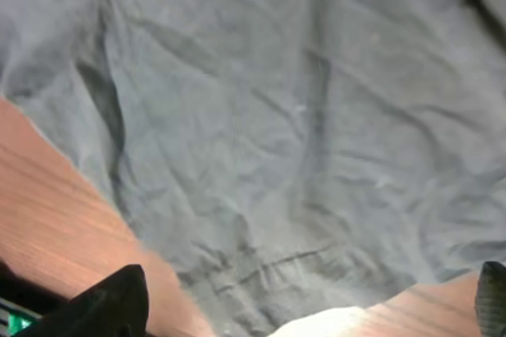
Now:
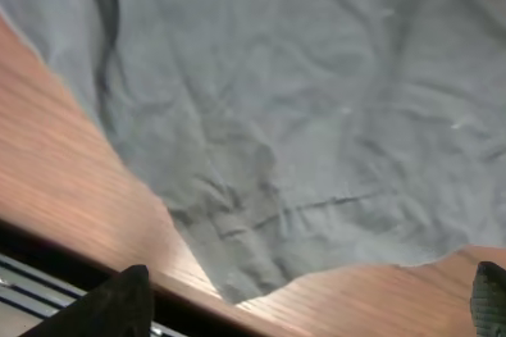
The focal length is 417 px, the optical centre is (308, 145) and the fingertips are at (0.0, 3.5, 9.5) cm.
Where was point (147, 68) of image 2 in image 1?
[146, 164]
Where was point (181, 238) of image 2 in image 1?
[188, 297]
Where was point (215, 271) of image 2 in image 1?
[215, 322]
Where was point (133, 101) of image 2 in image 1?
[140, 190]
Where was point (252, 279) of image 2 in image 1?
[245, 328]
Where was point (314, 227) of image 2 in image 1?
[288, 279]
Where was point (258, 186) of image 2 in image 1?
[238, 247]
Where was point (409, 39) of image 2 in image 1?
[326, 122]
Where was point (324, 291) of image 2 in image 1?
out of view
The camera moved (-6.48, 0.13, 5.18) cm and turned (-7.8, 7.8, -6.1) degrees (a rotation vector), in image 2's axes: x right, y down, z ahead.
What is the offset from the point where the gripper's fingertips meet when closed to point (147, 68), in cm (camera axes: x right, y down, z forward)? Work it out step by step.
In image 1: (146, 164)
Lens distortion: small
Corrected for the turn = (146, 164) rotated by (7.8, -7.8, 6.1) degrees = (77, 85)
Parallax in x = 77 - 147 = -70 px
Pixels from centre = 77 - 308 = -231 px
Depth = (focal length * move right - pixels from centre * move ahead) / parallax = (417 * (-6.48) - (-231) * 5.18) / (-70) = (-2702.16 - (-1196.58)) / (-70) = -1505.58 / (-70) = 21.5 cm
Right of the camera = (x - centre x) * depth / focal length = (147 - 308) * 21.5 / 417 = -8.3 cm
Down from the camera = (y - centre y) * depth / focal length = (68 - 145) * 21.5 / 417 = -4.0 cm
Offset = (right, down, depth) - fingertips = (-8.3, -4.0, 21.5) - (0.0, 3.5, 9.5) = (-8.3, -7.5, 12.0) cm
Between the fingers? no
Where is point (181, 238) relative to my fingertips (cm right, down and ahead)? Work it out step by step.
In image 1: (188, 297)
Lens distortion: small
Corrected for the turn = (188, 297) rotated by (7.8, -7.8, 6.1) degrees = (117, 225)
Parallax in x = 117 - 181 = -64 px
Pixels from centre = 117 - 308 = -191 px
Depth = (focal length * move right - pixels from centre * move ahead) / parallax = (417 * (-6.48) - (-191) * 5.18) / (-64) = (-2702.16 - (-989.38)) / (-64) = -1712.78 / (-64) = 26.8 cm
Right of the camera = (x - centre x) * depth / focal length = (181 - 308) * 26.8 / 417 = -8.2 cm
Down from the camera = (y - centre y) * depth / focal length = (238 - 145) * 26.8 / 417 = 6.0 cm
Offset = (right, down, depth) - fingertips = (-8.2, 6.0, 26.8) - (0.0, 3.5, 9.5) = (-8.2, 2.5, 17.3) cm
Between the fingers? no
